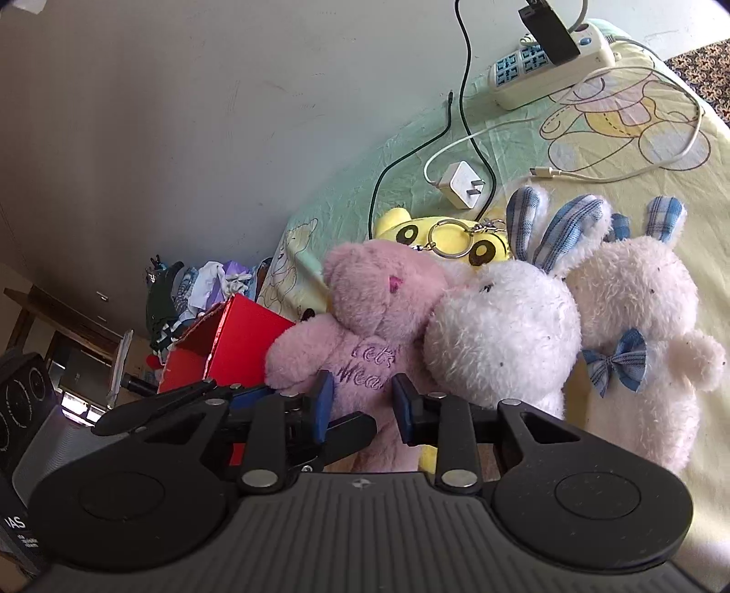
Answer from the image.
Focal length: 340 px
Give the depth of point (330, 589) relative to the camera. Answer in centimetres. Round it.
3 centimetres

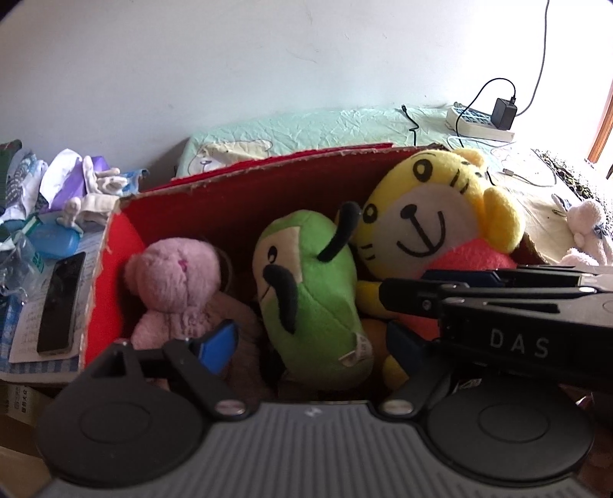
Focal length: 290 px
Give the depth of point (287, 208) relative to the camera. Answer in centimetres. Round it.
24 centimetres

